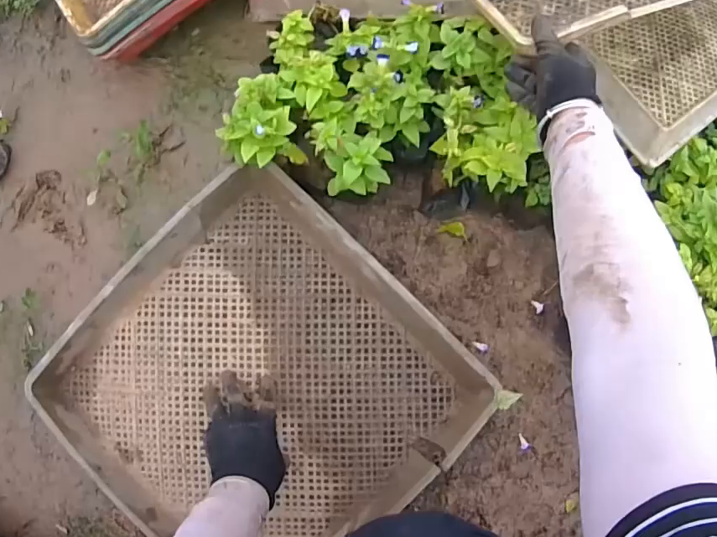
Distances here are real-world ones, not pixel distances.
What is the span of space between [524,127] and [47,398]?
25.47 inches

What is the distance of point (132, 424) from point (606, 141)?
23.96 inches

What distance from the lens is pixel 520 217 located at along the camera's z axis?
0.636 meters

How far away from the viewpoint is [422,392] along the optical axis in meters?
0.621

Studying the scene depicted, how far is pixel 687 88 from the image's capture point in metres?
0.538

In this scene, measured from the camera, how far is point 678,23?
0.566 metres

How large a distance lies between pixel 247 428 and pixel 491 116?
1.434ft

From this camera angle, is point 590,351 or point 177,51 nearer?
point 590,351

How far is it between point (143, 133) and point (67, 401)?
36.4 cm

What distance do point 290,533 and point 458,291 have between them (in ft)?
1.241

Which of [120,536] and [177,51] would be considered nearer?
[120,536]

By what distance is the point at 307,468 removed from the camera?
60.8cm

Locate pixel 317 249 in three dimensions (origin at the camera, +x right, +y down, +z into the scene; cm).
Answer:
(-5.1, -2.4, 64.2)

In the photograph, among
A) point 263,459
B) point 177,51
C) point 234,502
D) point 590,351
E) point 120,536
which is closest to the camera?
point 590,351

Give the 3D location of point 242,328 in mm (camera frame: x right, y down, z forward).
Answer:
(-144, 73, 627)

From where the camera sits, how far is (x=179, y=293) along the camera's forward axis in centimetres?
62.0

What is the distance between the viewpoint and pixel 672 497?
186mm

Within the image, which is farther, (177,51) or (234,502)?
(177,51)

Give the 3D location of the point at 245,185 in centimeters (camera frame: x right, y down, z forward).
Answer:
(-14.6, -10.7, 65.4)

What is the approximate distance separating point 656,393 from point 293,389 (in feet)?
1.515

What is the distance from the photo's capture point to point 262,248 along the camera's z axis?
2.093ft

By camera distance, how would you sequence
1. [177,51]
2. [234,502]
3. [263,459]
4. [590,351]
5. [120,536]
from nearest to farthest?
[590,351], [234,502], [263,459], [120,536], [177,51]

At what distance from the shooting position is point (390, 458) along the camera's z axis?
608 millimetres
